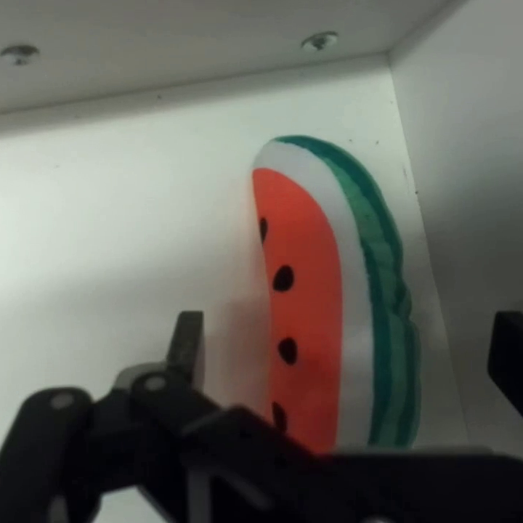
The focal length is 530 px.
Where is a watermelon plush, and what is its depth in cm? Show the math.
Position in the image: (344, 387)
Edges: (270, 297), (406, 287)
Apparent size = sqrt((406 - 270)**2 + (297 - 287)**2) = 136 px
True size ~ 4.2 cm
Distance = focal length * true size / apparent size = 530 * 4.2 / 136 = 16.4 cm
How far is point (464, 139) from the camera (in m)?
0.182
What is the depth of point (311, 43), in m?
0.183
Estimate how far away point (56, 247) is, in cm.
18.7
